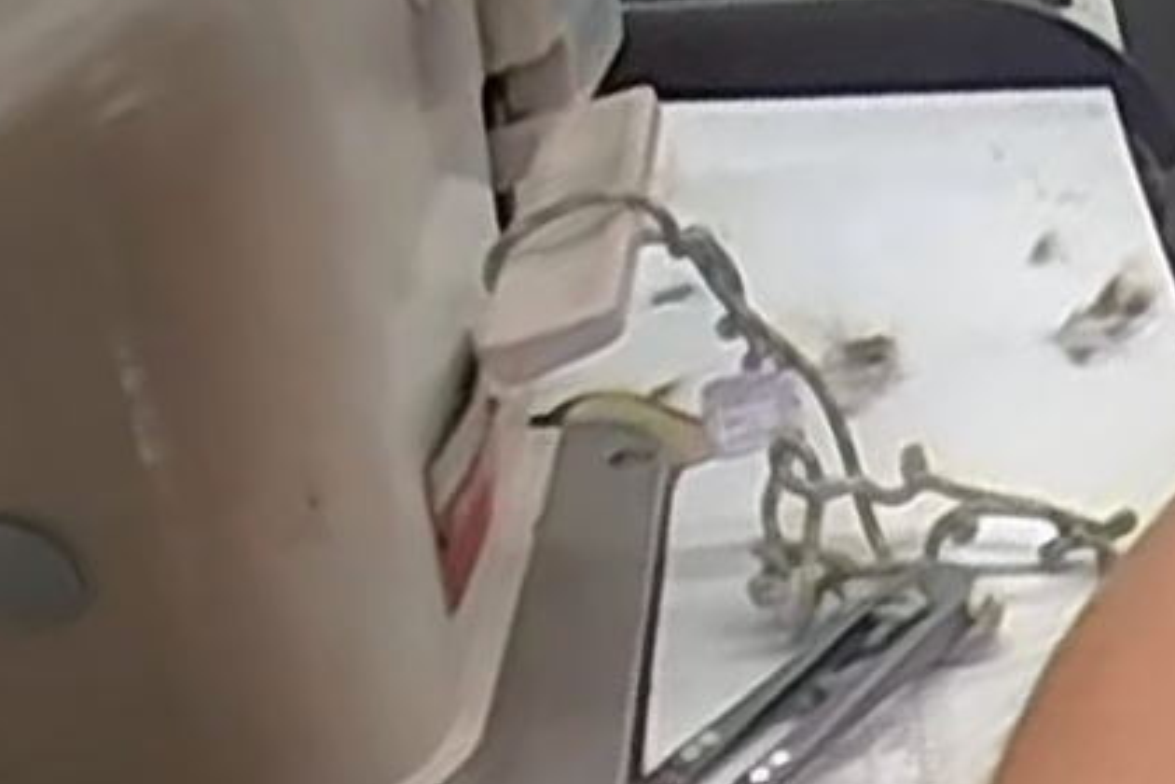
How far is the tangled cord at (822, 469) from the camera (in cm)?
39.7
